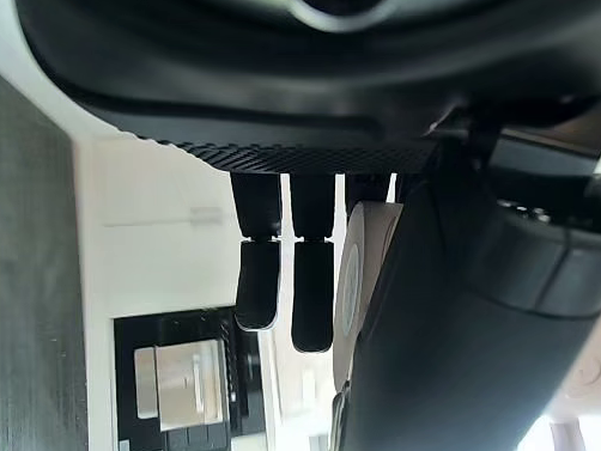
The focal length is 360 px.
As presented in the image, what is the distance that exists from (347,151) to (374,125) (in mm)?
20

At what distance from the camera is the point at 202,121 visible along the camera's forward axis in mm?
61

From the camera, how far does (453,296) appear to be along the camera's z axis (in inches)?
2.34

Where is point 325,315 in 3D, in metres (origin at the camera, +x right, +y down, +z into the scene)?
(0.010, 0.037, 0.145)

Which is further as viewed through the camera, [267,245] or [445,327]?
[267,245]

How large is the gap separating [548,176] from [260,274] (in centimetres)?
11.5

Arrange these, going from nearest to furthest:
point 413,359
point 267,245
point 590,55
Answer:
point 590,55, point 413,359, point 267,245

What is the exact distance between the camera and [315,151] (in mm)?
79

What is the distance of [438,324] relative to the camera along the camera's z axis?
0.06 meters

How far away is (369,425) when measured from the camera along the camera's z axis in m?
0.08

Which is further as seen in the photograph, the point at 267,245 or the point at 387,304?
the point at 267,245

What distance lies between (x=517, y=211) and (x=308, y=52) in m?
0.04

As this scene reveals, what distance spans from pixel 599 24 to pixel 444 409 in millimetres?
67

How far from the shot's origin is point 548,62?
4.4 cm

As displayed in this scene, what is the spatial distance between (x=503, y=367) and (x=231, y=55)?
0.07 m

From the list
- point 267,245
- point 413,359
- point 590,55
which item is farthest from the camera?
point 267,245

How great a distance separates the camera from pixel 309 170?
93 millimetres

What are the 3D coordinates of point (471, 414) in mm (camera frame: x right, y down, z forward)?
(33, 37, 66)

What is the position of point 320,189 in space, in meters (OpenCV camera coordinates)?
(0.008, -0.013, 0.137)

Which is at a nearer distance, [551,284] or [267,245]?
[551,284]

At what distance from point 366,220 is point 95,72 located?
0.07 metres

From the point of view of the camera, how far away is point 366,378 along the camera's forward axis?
79 millimetres

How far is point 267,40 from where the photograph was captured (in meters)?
0.05
